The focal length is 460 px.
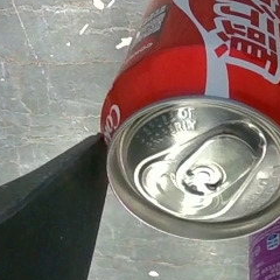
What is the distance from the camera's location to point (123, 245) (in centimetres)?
35.0

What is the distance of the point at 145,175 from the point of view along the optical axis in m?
0.131

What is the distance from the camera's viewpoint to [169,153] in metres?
0.124

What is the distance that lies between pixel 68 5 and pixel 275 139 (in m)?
0.151

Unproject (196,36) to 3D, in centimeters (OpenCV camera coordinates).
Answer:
(1.5, -2.8, 12.1)

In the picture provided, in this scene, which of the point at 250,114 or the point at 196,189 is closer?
the point at 250,114

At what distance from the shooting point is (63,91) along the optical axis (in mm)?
265

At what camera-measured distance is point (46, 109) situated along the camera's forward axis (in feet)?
0.907

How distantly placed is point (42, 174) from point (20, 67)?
15.5cm

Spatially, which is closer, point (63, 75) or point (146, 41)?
point (146, 41)

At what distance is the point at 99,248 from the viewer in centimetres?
35.7

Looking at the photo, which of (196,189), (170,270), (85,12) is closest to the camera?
(196,189)

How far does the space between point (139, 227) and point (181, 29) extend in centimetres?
22.5

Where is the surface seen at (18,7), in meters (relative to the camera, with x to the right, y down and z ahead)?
(-0.060, -0.066, 0.236)

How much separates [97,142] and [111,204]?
7.25 inches

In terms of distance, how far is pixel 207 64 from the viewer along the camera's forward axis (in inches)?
4.50

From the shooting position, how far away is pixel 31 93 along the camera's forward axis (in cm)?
27.1
